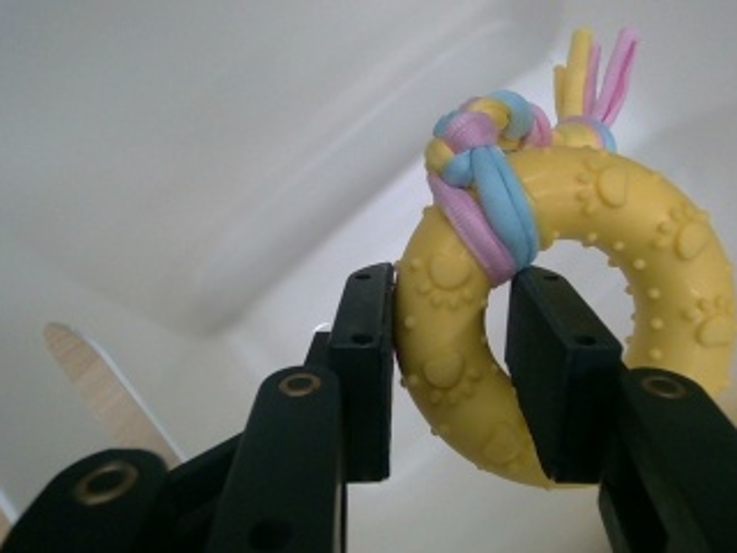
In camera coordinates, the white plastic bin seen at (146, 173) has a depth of 0.19 meters.
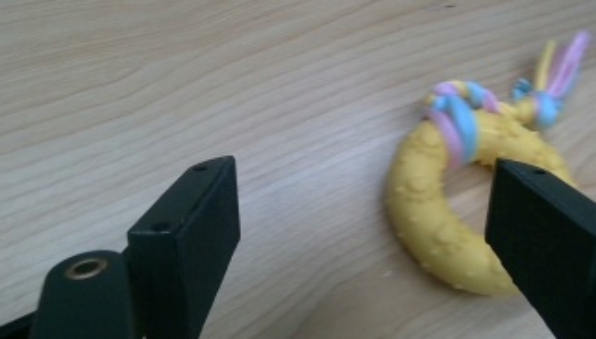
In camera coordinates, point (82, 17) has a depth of 0.19 meters.
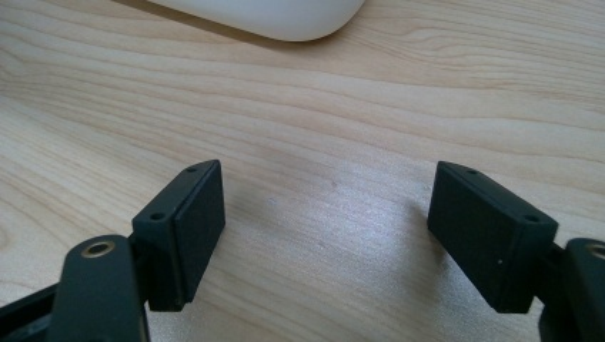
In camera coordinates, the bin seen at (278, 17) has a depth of 0.13 meters.
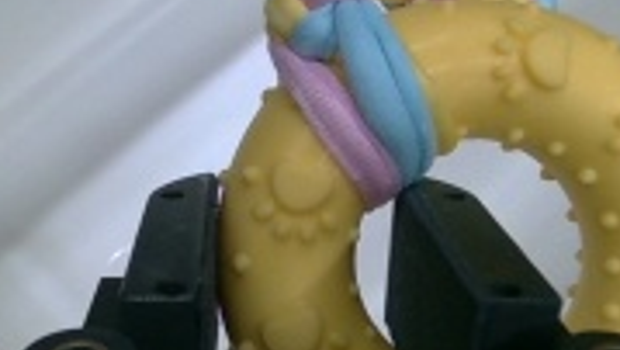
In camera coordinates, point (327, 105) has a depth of 0.09 meters.
